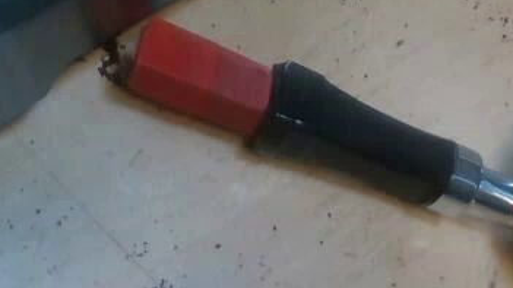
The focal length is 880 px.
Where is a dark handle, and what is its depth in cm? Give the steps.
Location: (319, 123)
Edge pixels: (271, 103), (454, 169)
Size in the image = √((454 - 271)² + (169 - 103)²) = 195 px
Physical size ≈ 7.1 cm
Depth = focal length · physical size / size in the image = 880 · 7.1 / 195 = 32.0 cm
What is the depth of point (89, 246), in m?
0.285
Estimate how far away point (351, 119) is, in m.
0.302
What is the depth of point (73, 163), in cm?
29.4
